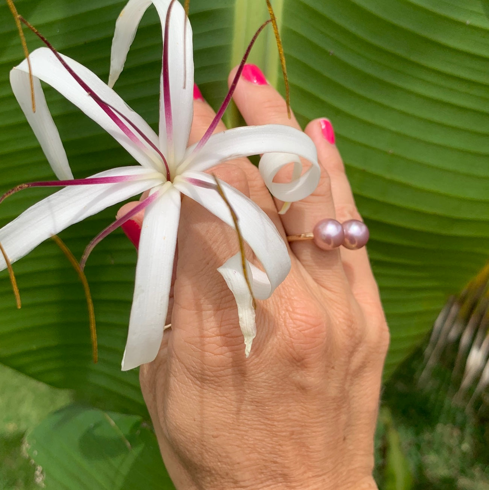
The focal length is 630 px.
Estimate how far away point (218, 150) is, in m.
0.177
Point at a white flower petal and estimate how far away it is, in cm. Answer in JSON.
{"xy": [153, 278], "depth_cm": 17.0}
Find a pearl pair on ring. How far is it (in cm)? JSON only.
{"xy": [336, 234], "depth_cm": 21.6}
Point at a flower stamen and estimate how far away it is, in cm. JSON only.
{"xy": [102, 103], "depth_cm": 17.6}
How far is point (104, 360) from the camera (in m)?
0.287
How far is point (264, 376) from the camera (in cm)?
20.6
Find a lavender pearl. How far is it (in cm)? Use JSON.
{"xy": [355, 234], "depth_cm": 21.6}
